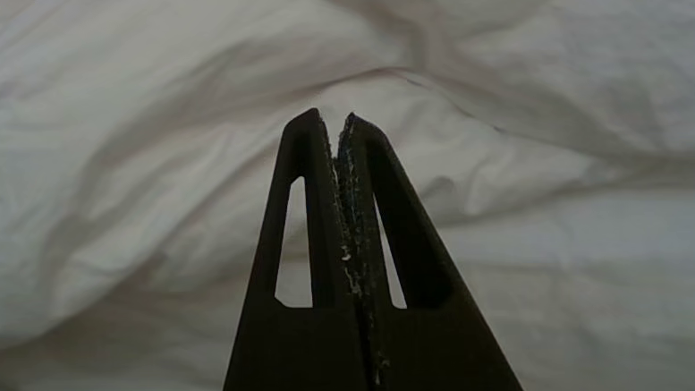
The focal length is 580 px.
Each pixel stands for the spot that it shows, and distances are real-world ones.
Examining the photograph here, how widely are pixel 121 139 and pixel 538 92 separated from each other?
0.230m

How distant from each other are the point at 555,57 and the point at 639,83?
0.152ft

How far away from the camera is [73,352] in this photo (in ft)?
1.549

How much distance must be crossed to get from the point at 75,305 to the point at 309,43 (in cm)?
20.0

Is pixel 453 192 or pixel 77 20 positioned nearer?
pixel 77 20

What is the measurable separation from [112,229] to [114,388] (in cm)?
24.2

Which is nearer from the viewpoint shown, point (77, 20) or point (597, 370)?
point (77, 20)

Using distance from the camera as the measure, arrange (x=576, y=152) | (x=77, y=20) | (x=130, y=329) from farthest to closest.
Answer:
(x=130, y=329) → (x=576, y=152) → (x=77, y=20)

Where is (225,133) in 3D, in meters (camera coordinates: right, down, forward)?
(-0.071, -0.036, 0.331)

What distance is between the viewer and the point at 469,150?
0.371 meters

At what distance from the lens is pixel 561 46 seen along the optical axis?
31.8 cm

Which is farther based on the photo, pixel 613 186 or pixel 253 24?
pixel 613 186

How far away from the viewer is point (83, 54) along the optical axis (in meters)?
0.287

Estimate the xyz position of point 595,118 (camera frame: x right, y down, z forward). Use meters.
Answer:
(0.138, -0.044, 0.336)

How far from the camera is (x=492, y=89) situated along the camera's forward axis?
34.8 cm

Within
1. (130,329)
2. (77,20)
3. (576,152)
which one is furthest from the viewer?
(130,329)

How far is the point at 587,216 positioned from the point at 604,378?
0.131m

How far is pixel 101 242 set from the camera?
0.314 metres

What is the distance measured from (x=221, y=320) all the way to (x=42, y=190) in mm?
196

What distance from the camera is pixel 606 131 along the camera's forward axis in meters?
0.342

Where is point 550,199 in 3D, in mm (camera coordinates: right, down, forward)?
(135, 2, 403)

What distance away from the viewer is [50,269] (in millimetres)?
303

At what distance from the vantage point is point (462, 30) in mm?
316
